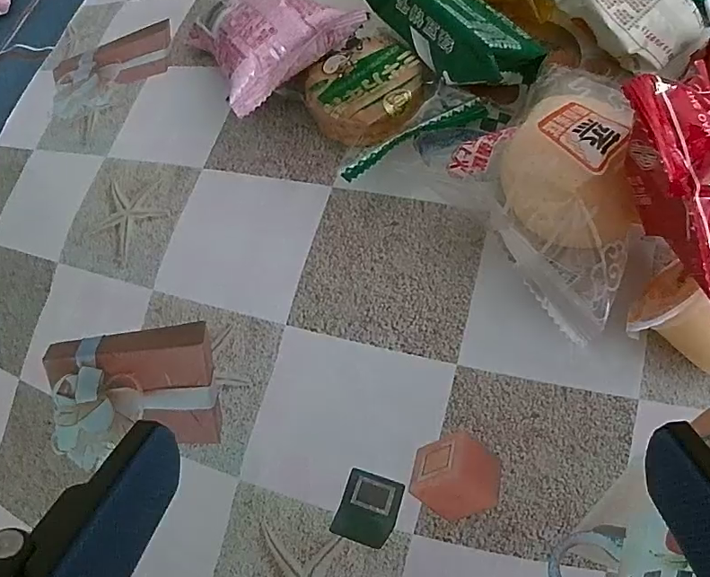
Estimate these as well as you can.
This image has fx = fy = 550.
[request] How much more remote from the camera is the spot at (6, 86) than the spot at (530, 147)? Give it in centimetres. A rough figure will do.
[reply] 16 cm
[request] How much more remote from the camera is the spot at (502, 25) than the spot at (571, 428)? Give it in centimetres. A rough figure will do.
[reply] 3 cm
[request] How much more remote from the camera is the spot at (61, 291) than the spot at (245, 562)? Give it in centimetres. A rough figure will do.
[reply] 6 cm
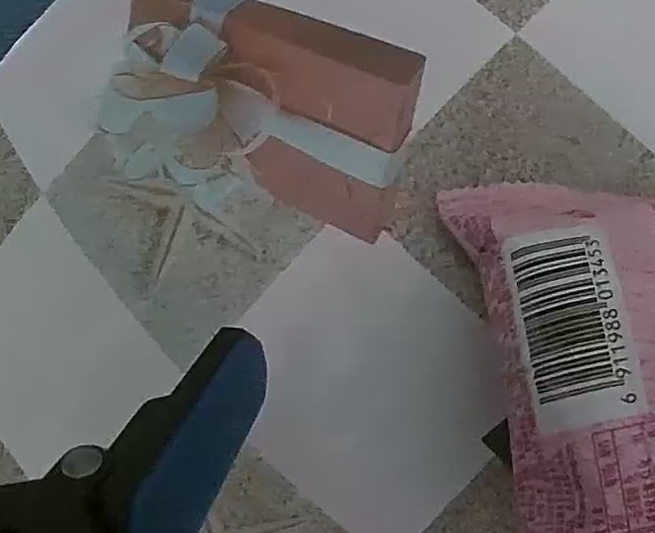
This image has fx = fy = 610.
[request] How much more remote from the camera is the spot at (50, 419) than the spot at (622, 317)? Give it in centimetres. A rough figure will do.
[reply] 5 cm
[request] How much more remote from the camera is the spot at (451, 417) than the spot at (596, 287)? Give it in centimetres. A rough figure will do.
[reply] 3 cm
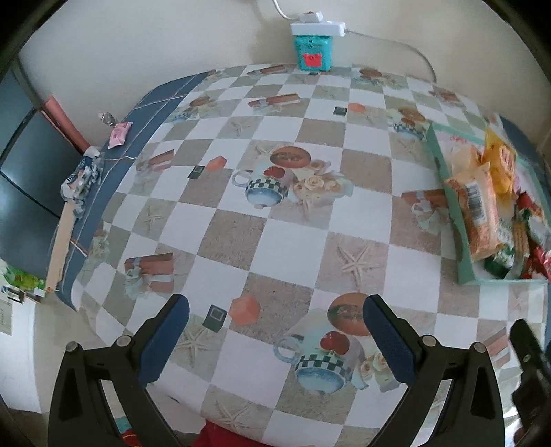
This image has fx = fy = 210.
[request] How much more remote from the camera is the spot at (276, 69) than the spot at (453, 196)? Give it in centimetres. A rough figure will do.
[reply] 21 cm
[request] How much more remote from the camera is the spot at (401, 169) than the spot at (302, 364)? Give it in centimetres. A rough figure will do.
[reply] 6 cm
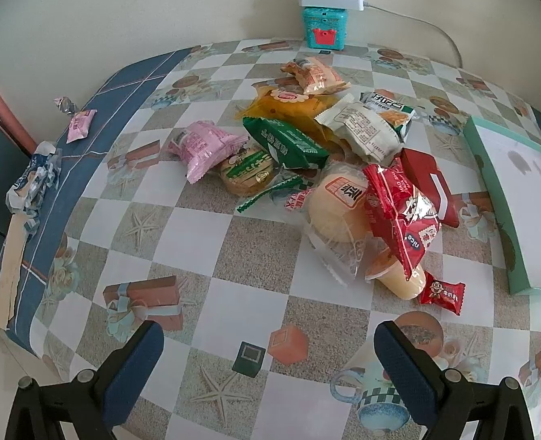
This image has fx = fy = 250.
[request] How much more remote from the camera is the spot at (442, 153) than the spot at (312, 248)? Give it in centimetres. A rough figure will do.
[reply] 4 cm
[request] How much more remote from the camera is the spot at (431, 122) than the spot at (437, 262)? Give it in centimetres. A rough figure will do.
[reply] 8 cm
